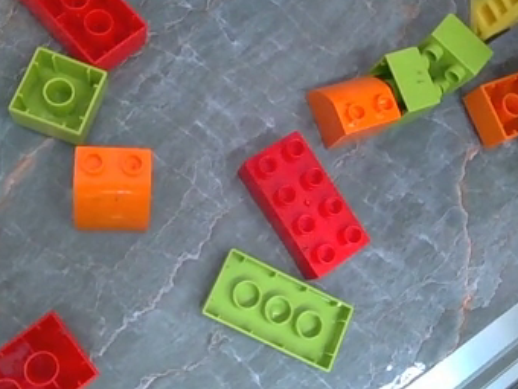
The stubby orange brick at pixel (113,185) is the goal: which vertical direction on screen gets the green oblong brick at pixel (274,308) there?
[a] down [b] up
[b] up
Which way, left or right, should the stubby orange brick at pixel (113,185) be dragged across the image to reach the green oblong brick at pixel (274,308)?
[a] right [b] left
[a] right
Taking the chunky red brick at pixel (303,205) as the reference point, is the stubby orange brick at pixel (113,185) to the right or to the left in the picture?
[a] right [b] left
[b] left
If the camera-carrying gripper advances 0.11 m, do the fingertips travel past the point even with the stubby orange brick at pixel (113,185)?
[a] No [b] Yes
[a] No
